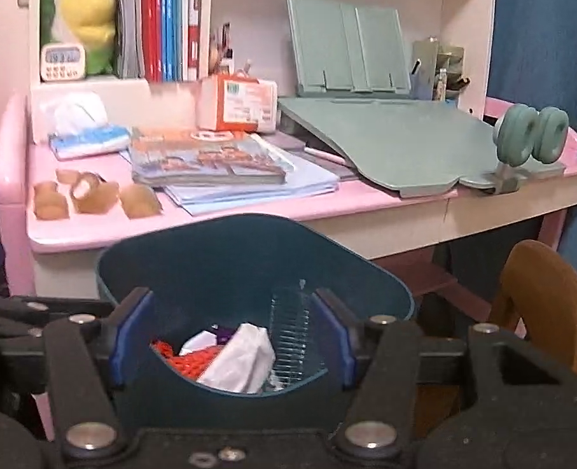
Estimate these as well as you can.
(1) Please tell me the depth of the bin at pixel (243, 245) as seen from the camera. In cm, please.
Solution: It's 49.4 centimetres away.
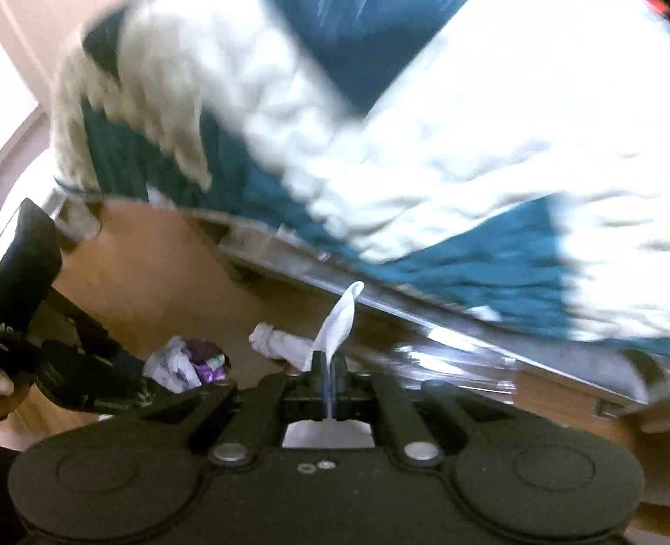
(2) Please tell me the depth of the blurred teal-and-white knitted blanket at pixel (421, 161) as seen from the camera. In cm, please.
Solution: It's 10.9 centimetres away.
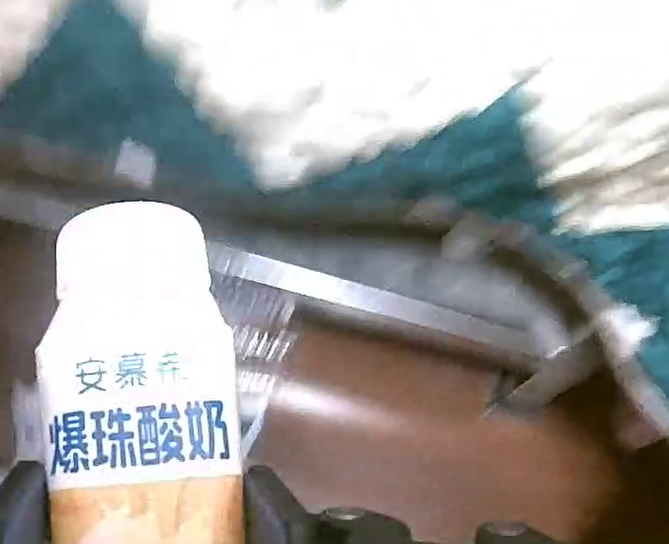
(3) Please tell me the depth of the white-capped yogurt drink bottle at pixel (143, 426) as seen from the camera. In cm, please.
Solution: It's 11.7 centimetres away.
